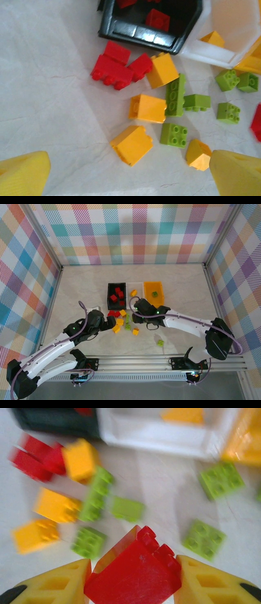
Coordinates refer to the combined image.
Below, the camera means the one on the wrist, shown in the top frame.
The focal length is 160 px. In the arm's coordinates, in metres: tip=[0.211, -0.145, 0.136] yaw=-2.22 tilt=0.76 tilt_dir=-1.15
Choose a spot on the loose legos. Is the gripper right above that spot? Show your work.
Loose legos: pixel (147, 108)
Going straight down, the gripper lands at: (88, 143)
Error right in the picture ~ 0.064 m
Error up in the picture ~ 0.043 m
Picture right, in the arm's axes = (cos(yaw), sin(yaw)) = (cos(-2.22), sin(-2.22)) = (-0.605, -0.797)
Picture up, in the arm's axes = (-sin(yaw), cos(yaw)) = (0.797, -0.605)
Move = error right * picture right + error up * picture up = 0.064 * (-0.605, -0.797) + 0.043 * (0.797, -0.605) = (-0.004, -0.077) m
New position = tip + move = (0.211, -0.145) + (-0.004, -0.077) = (0.207, -0.222) m
Distance to move = sqrt((-0.004)**2 + (-0.077)**2) = 0.077 m
Lined up (within 0.02 m)? 0.077 >= 0.02, so no
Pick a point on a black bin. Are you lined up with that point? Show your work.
Black bin: pixel (138, 33)
Going straight down, the gripper lands at: (88, 143)
Error right in the picture ~ 0.050 m
Error up in the picture ~ 0.139 m
Picture right, in the arm's axes = (cos(yaw), sin(yaw)) = (cos(-2.22), sin(-2.22)) = (-0.605, -0.797)
Picture up, in the arm's axes = (-sin(yaw), cos(yaw)) = (0.797, -0.605)
Move = error right * picture right + error up * picture up = 0.050 * (-0.605, -0.797) + 0.139 * (0.797, -0.605) = (0.081, -0.124) m
New position = tip + move = (0.211, -0.145) + (0.081, -0.124) = (0.292, -0.269) m
Distance to move = sqrt(0.081**2 + (-0.124)**2) = 0.148 m
Lined up (within 0.02 m)? 0.148 >= 0.02, so no
